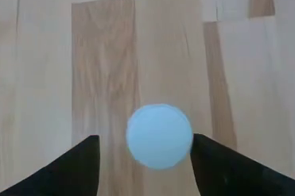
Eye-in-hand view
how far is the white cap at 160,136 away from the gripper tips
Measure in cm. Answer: 0.7 centimetres
